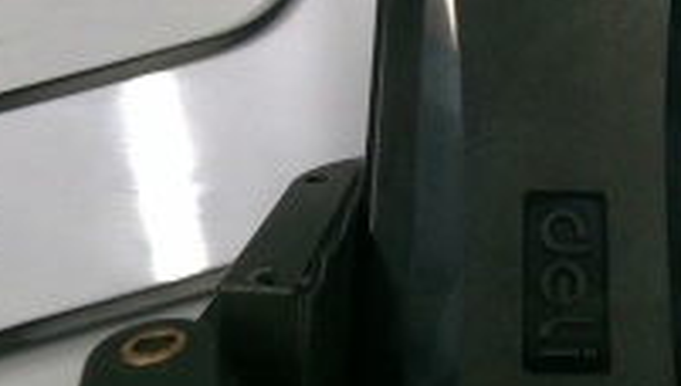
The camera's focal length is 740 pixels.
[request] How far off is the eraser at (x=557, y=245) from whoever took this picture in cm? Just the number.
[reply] 7.4
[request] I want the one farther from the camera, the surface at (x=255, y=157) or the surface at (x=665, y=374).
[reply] surface at (x=255, y=157)
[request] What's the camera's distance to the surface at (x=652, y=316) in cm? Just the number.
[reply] 7.0
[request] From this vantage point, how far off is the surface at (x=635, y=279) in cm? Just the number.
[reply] 7.1
